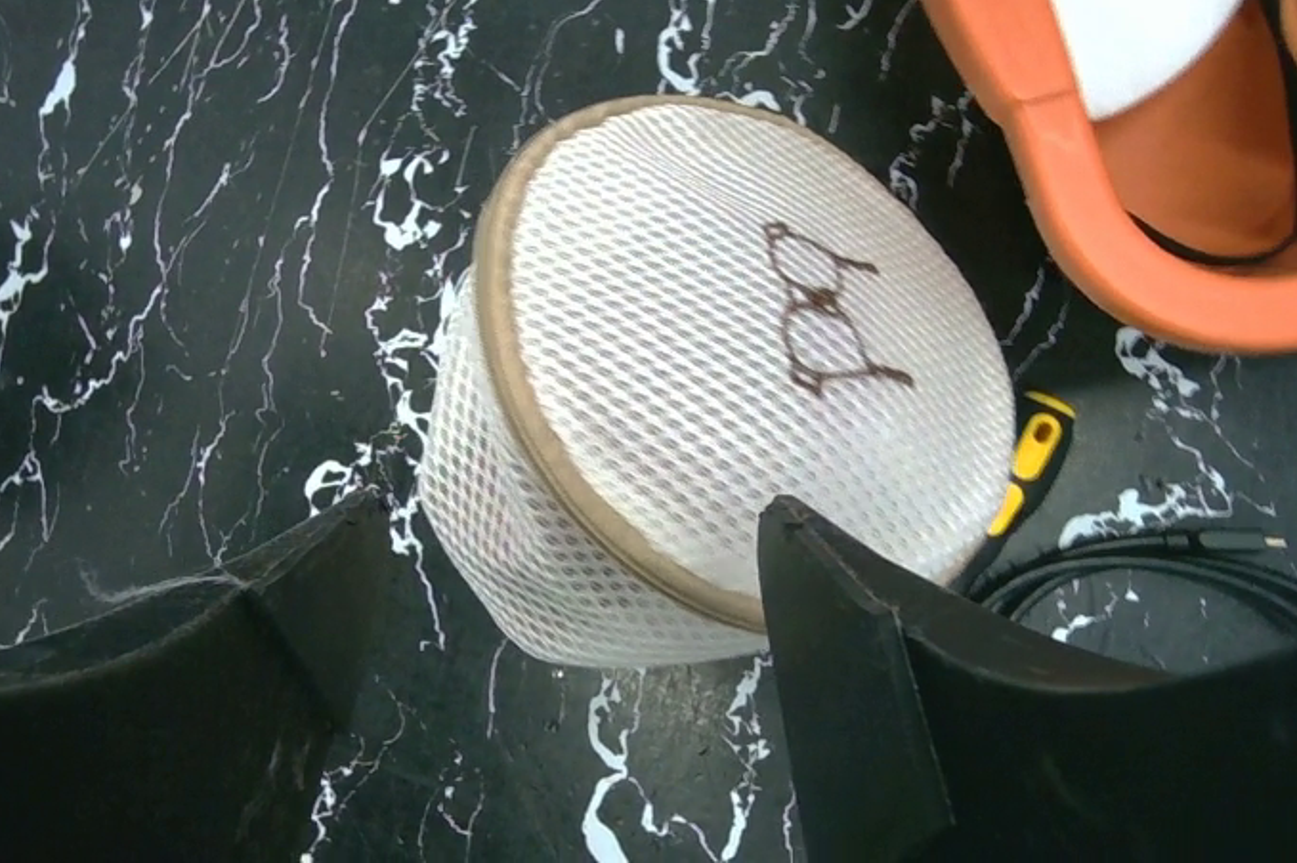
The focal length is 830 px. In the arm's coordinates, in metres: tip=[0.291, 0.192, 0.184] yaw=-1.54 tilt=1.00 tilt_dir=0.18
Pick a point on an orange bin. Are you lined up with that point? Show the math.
Orange bin: pixel (1185, 161)
Where the gripper would land if lowered vertically: (601, 509)
Offset right in the picture ≈ 0.176 m
Offset up in the picture ≈ 0.116 m
Picture right, in the arm's axes = (cos(yaw), sin(yaw)) = (cos(-1.54), sin(-1.54)) = (0.031, -1.000)
Picture up, in the arm's axes = (-sin(yaw), cos(yaw)) = (1.000, 0.031)
Move = offset right · picture right + offset up · picture up = 0.176 · (0.031, -1.000) + 0.116 · (1.000, 0.031) = (0.121, -0.172) m
New position = tip + move = (0.291, 0.192) + (0.121, -0.172) = (0.412, 0.020) m
Length of the move = √(0.121² + (-0.172)²) = 0.210 m
Lined up (within 0.02 m)? 0.210 ≥ 0.02, so no
